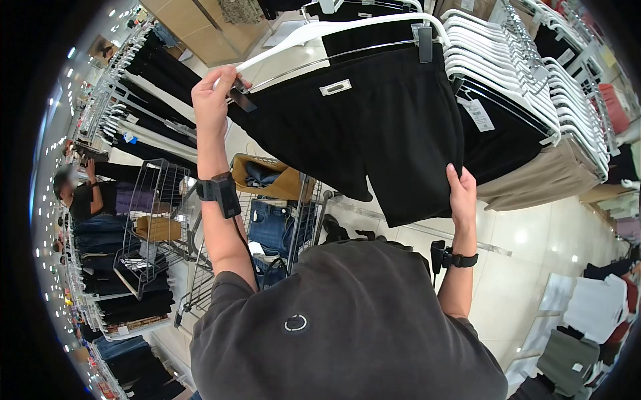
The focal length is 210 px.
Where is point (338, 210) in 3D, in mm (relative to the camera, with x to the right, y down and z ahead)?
(-37, 22, 1528)

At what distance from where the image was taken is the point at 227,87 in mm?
210

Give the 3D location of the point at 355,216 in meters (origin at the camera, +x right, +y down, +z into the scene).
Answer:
(0.085, 0.066, 1.460)

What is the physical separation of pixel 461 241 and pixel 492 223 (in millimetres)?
1488

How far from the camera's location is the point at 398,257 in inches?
16.39

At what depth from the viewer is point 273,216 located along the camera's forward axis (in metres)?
0.92

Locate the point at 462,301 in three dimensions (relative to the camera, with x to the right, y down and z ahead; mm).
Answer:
(253, 200, 349)

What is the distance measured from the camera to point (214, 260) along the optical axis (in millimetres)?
301

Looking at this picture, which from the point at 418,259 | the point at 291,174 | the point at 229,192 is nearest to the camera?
the point at 229,192

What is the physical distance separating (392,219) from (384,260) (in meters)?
0.27

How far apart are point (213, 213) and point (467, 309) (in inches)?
21.11

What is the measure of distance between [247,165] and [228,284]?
66.9cm

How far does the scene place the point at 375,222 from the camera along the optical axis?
147.1 cm

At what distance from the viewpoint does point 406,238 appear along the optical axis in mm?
1411

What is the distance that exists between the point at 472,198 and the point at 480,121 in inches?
9.18

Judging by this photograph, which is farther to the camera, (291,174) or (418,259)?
(291,174)

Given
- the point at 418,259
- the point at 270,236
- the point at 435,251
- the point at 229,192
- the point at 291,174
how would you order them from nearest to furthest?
1. the point at 229,192
2. the point at 435,251
3. the point at 418,259
4. the point at 291,174
5. the point at 270,236

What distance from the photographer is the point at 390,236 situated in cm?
147.2

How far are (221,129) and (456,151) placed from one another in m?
0.40

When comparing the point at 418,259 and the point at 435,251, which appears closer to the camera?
the point at 435,251

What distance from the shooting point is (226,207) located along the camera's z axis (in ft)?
0.89

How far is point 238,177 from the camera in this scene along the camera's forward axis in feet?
2.59
